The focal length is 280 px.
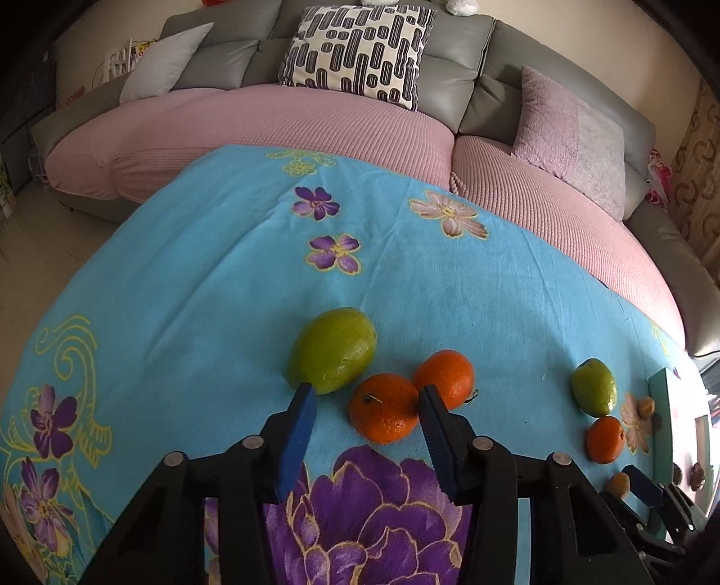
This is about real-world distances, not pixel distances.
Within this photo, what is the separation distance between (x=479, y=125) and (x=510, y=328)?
786 millimetres

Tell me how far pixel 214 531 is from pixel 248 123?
52.8 centimetres

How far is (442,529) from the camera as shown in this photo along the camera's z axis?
107 millimetres

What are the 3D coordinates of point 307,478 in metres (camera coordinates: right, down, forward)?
(-0.027, 0.076, 0.113)

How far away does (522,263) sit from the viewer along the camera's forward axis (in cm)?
25.0

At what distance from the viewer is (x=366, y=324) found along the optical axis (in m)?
0.14

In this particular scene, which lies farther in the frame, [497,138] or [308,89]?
[497,138]

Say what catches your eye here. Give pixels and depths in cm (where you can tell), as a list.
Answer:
- black-and-white patterned cushion (360, 50)
- grey sofa (477, 59)
- turquoise cloth (450, 288): 20.3 cm
- pink cushion (572, 140)
- pale grey cushion (164, 63)
- green fruit (333, 349): 13.0 cm

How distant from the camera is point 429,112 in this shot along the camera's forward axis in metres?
0.64

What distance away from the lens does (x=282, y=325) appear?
0.16 meters

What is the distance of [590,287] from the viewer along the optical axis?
0.27 m

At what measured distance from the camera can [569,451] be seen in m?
0.14

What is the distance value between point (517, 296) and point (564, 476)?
192mm

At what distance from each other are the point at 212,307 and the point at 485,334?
0.609 feet

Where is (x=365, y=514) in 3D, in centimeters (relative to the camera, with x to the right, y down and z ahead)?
(0.0, 9.3, 10.7)

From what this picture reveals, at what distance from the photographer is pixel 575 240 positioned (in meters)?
0.34

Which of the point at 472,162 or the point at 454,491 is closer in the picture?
the point at 454,491

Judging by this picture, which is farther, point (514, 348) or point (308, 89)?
point (308, 89)
